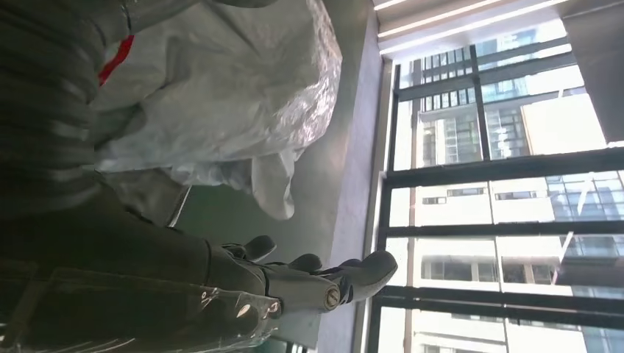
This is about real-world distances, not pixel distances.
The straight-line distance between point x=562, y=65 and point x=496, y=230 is 5.2 ft.
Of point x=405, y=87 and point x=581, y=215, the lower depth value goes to point x=581, y=215.
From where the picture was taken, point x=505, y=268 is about 7.5 ft away.
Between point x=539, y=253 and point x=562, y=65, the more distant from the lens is point x=562, y=65.
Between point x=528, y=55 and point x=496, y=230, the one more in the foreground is point x=496, y=230.
